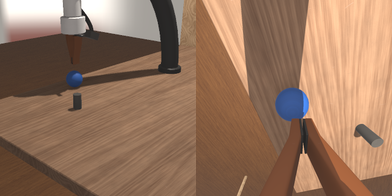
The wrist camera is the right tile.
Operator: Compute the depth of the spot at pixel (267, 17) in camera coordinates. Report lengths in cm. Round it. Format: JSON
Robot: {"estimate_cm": 12}
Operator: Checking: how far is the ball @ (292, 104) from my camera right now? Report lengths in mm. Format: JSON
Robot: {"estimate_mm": 115}
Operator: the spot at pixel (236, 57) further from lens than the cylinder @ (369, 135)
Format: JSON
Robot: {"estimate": false}
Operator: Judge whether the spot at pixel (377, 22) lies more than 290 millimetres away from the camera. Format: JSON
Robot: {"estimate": false}
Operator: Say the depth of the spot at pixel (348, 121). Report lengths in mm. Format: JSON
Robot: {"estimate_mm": 198}
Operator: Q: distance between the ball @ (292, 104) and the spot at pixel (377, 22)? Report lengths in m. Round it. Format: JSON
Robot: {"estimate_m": 0.18}
